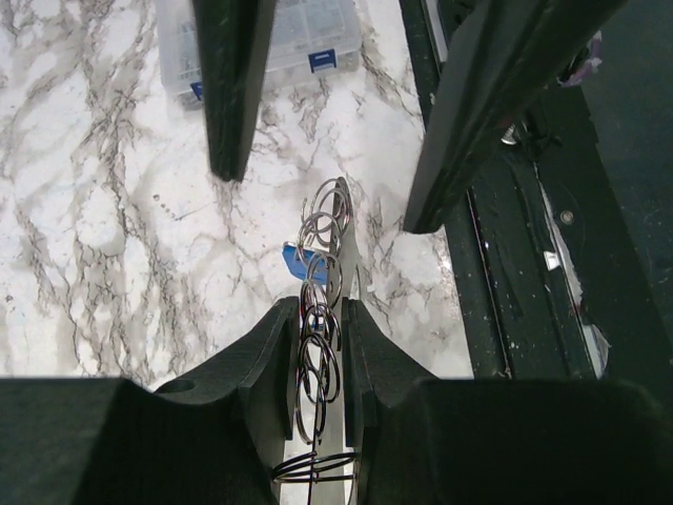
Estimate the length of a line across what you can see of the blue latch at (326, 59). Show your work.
Actual size ≈ 2.7 cm
Edges: (309, 64), (336, 57)
Size in pixels = sqrt((336 - 309)^2 + (64 - 57)^2) = 28 px
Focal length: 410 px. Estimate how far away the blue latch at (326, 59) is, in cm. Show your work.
Distance = focal length * actual size / size in pixels = 410 * 2.7 / 28 = 39.5 cm
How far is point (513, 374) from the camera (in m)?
0.330
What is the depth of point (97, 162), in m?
0.429
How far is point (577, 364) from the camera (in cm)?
32.5
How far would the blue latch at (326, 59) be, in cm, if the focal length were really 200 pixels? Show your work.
Distance = focal length * actual size / size in pixels = 200 * 2.7 / 28 = 19.3 cm
